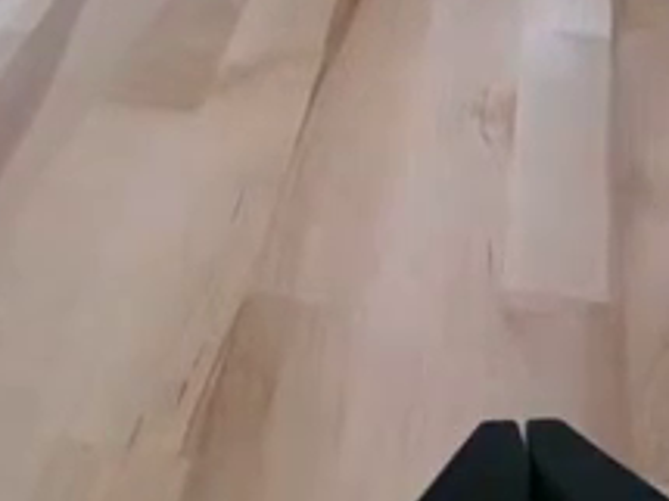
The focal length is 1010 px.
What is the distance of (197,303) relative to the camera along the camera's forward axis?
0.376m

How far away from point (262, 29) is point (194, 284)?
0.181 metres

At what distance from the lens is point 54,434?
1.093ft

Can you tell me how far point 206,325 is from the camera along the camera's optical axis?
0.368m

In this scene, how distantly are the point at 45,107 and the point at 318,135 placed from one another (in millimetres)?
121

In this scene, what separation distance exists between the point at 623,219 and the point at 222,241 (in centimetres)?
16.5

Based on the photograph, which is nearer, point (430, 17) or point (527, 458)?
point (527, 458)

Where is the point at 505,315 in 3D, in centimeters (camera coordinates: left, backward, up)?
(-6.4, -37.2, -2.4)

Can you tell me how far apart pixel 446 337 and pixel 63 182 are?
0.172 meters

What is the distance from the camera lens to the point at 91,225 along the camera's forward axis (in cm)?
40.6

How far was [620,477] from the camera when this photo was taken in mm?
86

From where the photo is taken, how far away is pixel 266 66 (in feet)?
1.606

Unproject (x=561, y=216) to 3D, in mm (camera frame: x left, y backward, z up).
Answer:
(-95, -415, 14)

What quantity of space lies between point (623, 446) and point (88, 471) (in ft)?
0.570

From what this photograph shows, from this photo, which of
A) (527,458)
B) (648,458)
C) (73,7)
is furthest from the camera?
(73,7)

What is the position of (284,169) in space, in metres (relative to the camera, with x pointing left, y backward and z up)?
(0.020, -0.434, 0.034)

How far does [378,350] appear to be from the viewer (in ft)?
1.180

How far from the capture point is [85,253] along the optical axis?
0.395m

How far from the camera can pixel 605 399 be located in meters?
0.343

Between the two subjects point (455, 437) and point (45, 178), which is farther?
point (45, 178)

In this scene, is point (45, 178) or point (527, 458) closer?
point (527, 458)

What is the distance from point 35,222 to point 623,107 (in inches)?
10.56

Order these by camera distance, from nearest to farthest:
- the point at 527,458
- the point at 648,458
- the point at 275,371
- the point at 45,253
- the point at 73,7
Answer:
the point at 527,458 → the point at 648,458 → the point at 275,371 → the point at 45,253 → the point at 73,7
